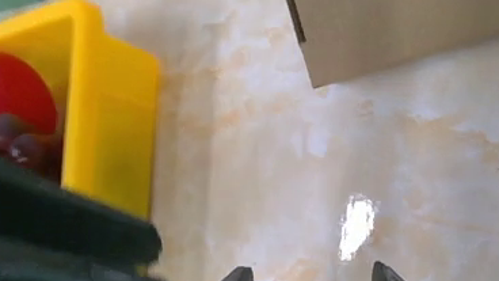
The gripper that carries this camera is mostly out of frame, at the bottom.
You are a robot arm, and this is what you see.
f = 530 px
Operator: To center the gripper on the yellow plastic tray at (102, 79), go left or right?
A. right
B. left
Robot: B
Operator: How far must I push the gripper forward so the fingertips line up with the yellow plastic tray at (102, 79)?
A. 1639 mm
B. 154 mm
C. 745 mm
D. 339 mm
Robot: B
